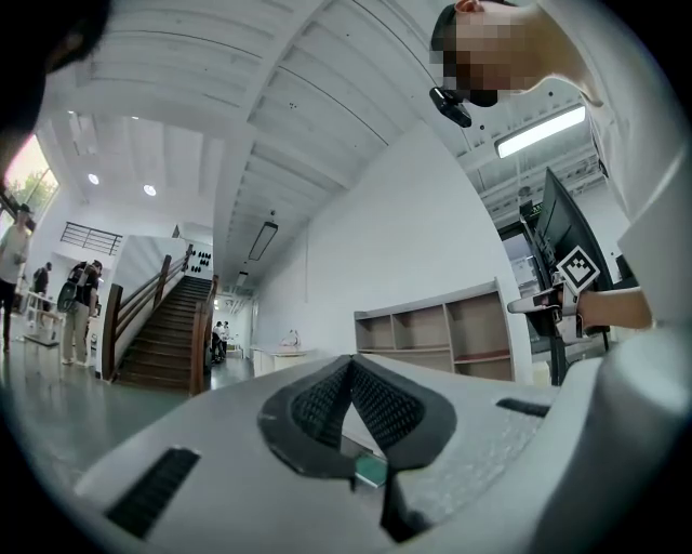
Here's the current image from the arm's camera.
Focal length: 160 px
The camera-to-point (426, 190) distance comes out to 1.02 m.
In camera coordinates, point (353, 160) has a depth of 1.59 m.
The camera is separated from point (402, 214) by 1.15 m.
